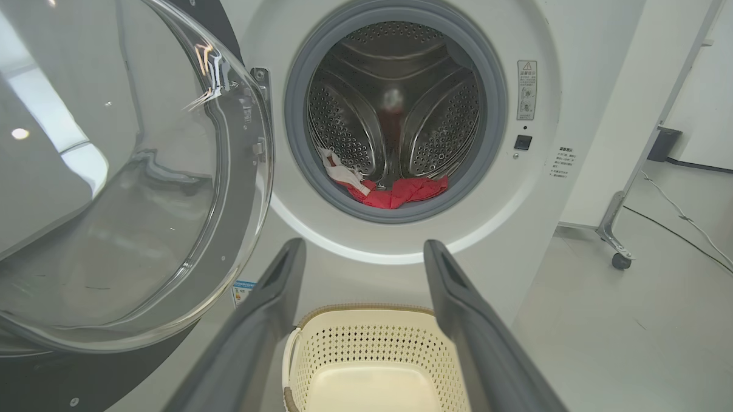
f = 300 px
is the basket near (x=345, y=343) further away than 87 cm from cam No
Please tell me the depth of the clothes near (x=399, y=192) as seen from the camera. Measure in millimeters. Approximately 547 mm
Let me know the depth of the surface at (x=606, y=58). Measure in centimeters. Approximately 37 cm
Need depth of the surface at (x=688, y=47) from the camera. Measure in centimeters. Approximately 82 cm
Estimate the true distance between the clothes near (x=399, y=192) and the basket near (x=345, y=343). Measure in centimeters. Approximately 32 cm
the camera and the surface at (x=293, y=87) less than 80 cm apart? Yes
